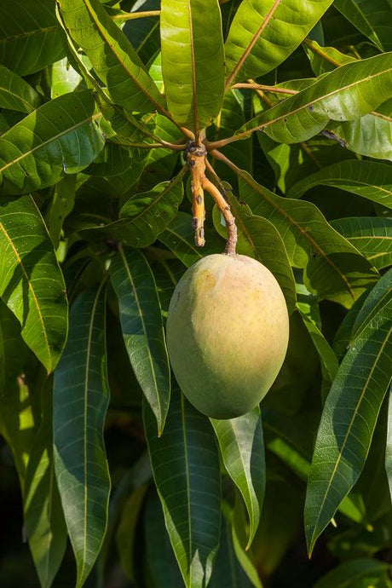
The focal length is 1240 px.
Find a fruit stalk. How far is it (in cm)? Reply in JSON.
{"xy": [199, 200], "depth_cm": 79.2}
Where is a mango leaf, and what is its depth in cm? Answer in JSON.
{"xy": [143, 329], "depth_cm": 90.9}
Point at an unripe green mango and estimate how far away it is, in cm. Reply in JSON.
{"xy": [226, 334], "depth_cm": 74.8}
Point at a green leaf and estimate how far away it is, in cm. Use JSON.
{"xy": [83, 430], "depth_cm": 95.3}
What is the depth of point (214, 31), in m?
0.762
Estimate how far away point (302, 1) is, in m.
0.810
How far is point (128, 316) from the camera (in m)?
0.919
